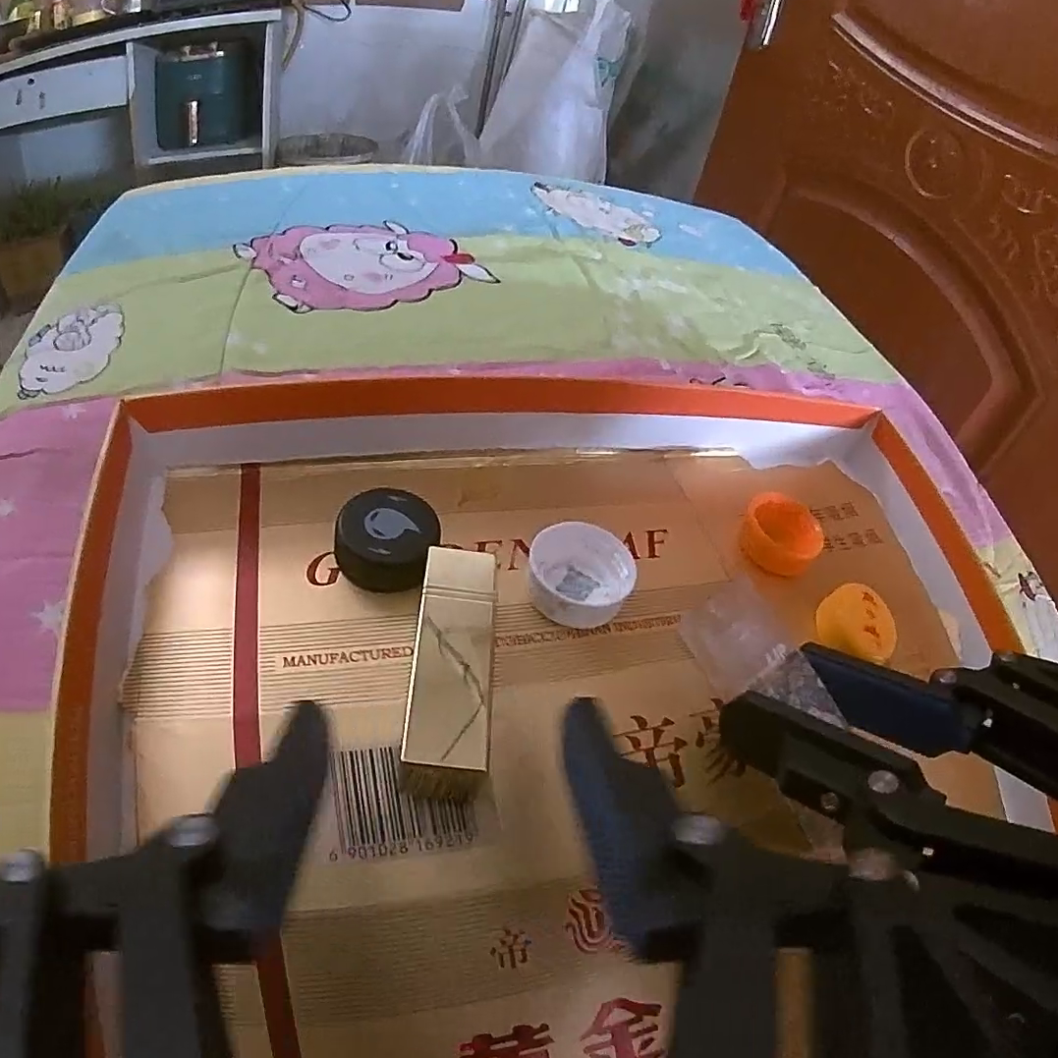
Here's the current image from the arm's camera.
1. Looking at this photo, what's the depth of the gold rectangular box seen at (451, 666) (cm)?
13.1 centimeters
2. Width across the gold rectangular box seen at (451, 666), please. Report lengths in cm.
1.8 centimeters
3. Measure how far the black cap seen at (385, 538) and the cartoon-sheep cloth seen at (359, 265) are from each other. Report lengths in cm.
19.2 centimeters
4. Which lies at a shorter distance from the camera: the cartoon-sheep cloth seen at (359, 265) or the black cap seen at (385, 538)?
the black cap
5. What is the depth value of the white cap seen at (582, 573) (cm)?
16.2 centimeters
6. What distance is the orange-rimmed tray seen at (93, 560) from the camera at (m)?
0.131 meters
